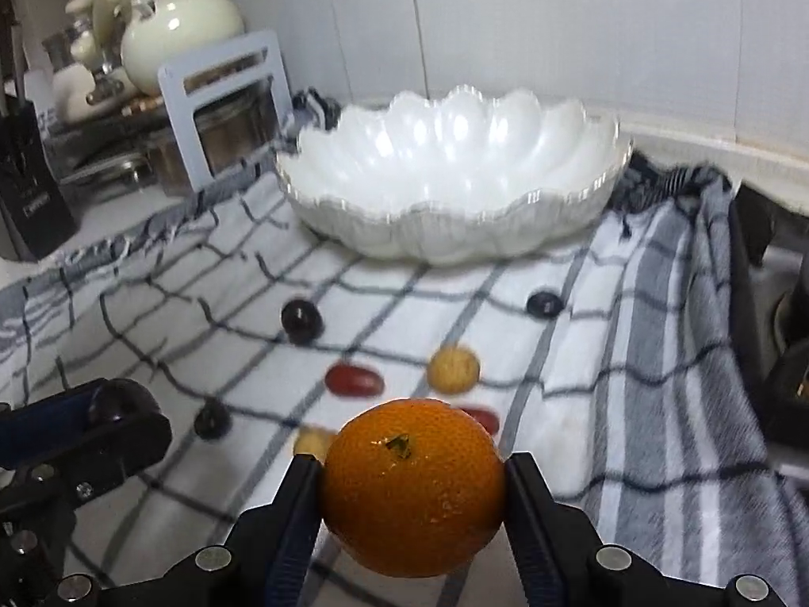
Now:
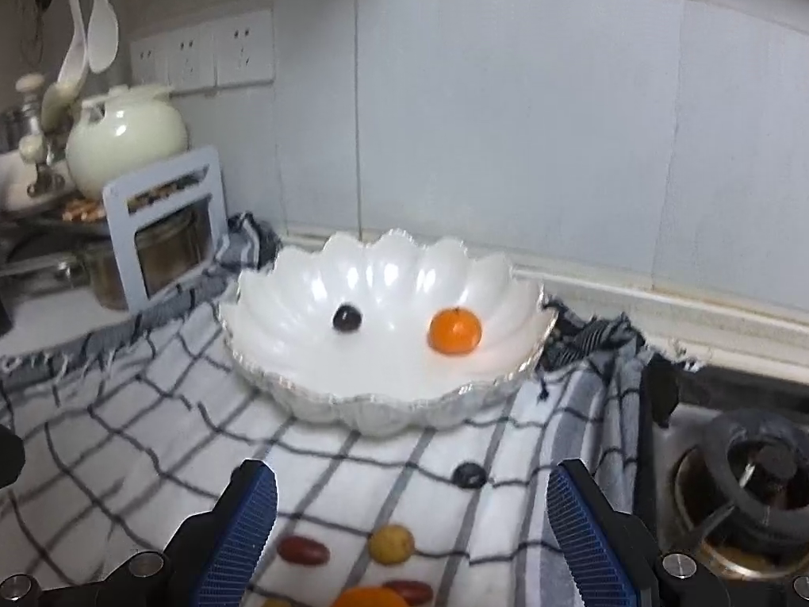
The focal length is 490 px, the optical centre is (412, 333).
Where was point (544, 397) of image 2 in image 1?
[627, 236]
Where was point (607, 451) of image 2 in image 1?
[696, 275]
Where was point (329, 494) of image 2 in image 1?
[389, 327]
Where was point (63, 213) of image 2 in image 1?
[122, 109]
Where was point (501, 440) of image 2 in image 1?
[580, 271]
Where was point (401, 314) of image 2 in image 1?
[475, 168]
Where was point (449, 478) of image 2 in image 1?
[523, 308]
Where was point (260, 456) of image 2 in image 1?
[316, 298]
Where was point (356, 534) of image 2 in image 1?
[416, 365]
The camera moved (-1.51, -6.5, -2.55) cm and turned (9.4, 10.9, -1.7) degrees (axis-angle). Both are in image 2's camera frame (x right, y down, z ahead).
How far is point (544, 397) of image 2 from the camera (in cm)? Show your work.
In image 1: (627, 236)
Lens distortion: too large to triangulate
Depth ≈ 39.8 cm
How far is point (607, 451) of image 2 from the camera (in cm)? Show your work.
In image 1: (696, 275)
Lens distortion: too large to triangulate
Depth ≈ 29.5 cm
